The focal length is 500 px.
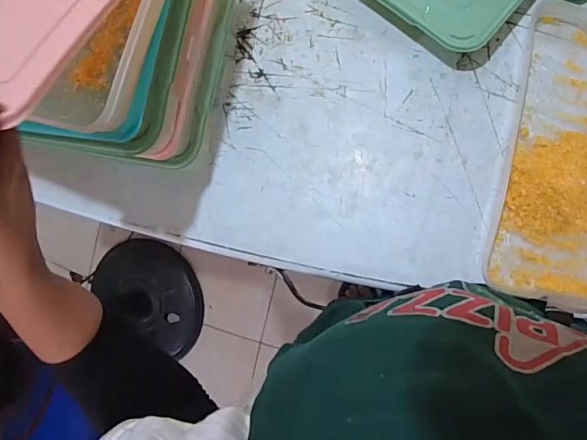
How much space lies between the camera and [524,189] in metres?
0.444

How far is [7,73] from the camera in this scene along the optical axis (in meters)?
0.271

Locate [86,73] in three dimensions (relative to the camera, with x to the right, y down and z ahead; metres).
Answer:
(-0.176, -0.116, 0.375)

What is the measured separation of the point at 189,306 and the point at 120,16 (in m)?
1.123

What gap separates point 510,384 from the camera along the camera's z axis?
0.716 feet

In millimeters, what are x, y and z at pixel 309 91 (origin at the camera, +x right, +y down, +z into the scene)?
(16, -135, 512)

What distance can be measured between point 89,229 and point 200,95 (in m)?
1.220

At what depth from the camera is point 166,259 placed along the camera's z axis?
1.439 meters

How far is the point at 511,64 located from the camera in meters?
0.468

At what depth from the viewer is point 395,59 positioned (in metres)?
0.497

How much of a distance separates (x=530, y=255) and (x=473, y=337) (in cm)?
24.9

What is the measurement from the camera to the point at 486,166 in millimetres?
470

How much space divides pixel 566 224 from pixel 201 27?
0.410 m

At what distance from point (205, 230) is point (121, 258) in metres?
1.041

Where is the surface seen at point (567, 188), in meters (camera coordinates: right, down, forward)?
(0.264, -0.025, 0.426)

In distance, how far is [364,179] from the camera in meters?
0.496

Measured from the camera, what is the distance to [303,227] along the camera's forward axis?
50.9cm
